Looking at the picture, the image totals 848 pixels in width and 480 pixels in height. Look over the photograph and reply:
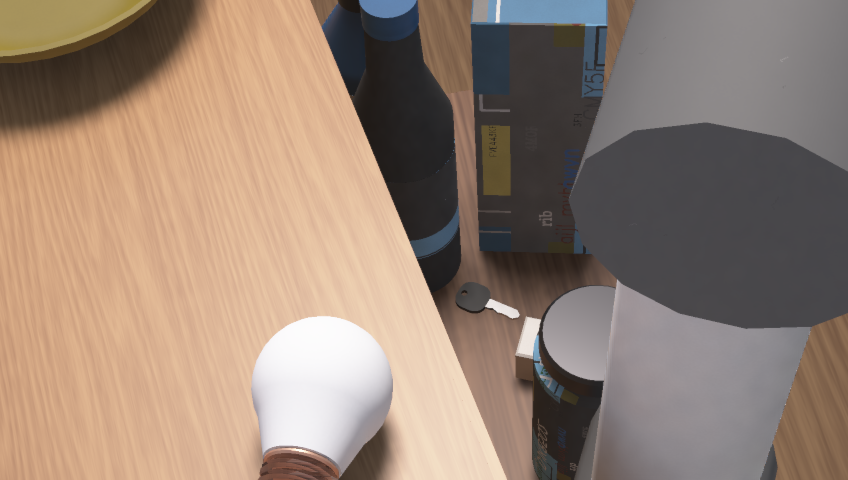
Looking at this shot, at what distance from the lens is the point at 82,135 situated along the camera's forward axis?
1.939ft

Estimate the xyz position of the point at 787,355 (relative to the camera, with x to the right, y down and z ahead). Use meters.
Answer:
(0.112, 0.036, 0.449)

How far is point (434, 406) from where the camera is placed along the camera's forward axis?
509 millimetres

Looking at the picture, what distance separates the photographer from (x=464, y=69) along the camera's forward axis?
2.122 m

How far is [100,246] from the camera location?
55.8 centimetres

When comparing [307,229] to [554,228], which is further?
[554,228]

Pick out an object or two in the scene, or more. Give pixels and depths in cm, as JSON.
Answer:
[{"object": "key", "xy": [481, 301], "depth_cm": 90.8}]

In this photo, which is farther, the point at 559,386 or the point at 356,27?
the point at 356,27

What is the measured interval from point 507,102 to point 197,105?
0.854 feet

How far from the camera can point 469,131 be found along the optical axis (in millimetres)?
994

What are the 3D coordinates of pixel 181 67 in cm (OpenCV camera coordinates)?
(-10.1, -7.2, 61.0)

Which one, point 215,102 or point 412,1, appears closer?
point 215,102

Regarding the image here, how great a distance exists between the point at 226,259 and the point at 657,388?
0.577 ft

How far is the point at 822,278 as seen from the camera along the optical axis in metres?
0.370

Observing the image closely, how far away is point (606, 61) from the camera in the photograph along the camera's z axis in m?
2.116

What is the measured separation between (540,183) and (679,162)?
0.522m

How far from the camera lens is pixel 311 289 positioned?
541mm

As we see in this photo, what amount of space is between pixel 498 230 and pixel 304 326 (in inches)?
17.54
